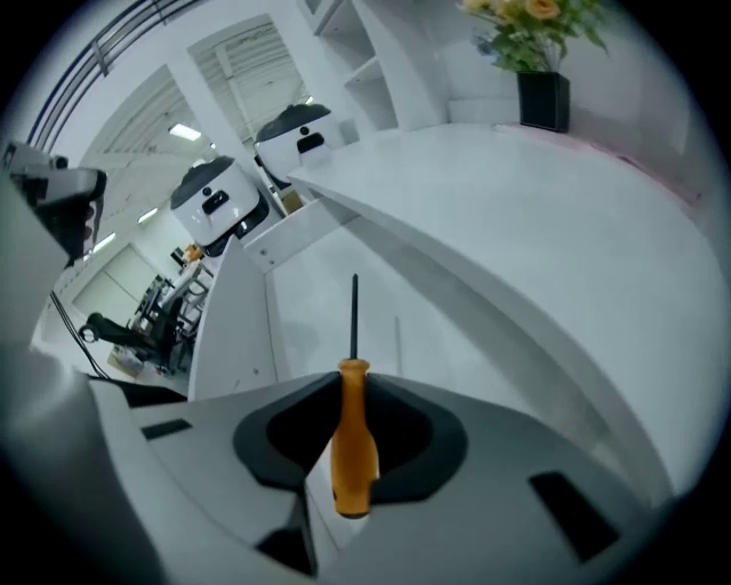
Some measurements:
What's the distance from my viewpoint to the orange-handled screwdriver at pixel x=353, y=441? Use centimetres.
Estimated at 9.2 centimetres.
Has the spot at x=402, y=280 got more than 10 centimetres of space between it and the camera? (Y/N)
Y.
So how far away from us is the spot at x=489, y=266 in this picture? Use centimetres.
It's roughly 6.6 centimetres from the lens.
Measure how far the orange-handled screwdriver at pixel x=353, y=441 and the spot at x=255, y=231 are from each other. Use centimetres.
Around 126.0 centimetres, point to point.
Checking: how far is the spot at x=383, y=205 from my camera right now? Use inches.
5.1 inches or so.
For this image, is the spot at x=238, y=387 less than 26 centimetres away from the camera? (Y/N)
Y.
